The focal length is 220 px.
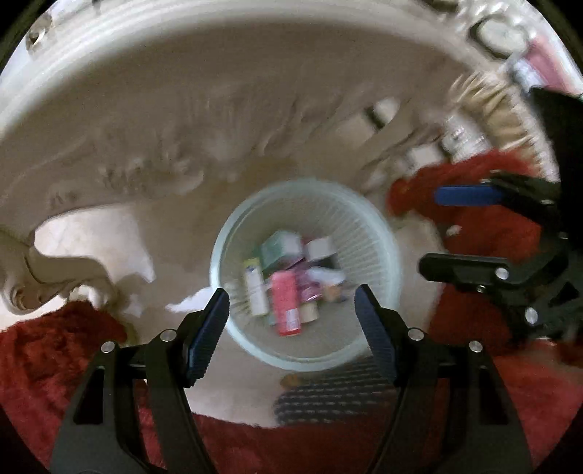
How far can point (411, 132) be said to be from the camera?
1.107 ft

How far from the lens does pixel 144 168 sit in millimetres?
160

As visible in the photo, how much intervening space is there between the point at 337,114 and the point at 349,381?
37.2 cm

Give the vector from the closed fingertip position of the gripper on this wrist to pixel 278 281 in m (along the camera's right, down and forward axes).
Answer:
(-0.020, 0.034, 0.206)

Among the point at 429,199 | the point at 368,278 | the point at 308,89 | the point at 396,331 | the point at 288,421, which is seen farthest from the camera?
the point at 429,199

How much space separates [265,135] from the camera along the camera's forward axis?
20.3 cm

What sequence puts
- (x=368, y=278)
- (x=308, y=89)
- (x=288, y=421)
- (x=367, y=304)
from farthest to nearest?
(x=368, y=278), (x=288, y=421), (x=308, y=89), (x=367, y=304)

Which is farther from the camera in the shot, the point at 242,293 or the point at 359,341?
the point at 242,293

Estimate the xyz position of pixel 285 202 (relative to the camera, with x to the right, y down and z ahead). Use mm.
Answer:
(-9, -50, 326)

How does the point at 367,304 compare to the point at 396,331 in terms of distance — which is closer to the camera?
the point at 396,331

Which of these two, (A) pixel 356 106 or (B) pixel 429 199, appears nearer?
(A) pixel 356 106

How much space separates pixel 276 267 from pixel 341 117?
0.257 metres

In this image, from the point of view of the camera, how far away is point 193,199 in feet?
1.655

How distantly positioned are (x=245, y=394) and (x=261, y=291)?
0.292m

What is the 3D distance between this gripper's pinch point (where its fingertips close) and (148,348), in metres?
0.087

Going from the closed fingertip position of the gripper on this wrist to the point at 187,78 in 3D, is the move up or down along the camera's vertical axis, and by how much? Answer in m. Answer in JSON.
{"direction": "up", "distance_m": 0.129}

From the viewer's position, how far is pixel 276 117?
0.187m

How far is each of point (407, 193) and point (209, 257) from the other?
0.485 metres

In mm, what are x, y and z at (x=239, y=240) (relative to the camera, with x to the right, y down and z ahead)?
(-71, 5, 304)

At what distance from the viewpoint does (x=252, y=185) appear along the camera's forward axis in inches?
21.41

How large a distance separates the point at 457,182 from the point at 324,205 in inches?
10.26

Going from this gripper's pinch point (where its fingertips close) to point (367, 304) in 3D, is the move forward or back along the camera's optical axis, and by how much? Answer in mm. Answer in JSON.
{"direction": "back", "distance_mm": 34}

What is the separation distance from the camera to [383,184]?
22.12 inches

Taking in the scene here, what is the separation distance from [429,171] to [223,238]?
1.388 feet

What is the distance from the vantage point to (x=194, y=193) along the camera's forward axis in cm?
51.0

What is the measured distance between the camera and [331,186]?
315mm

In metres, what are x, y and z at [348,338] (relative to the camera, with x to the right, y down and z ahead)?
(0.076, 0.134, 0.267)
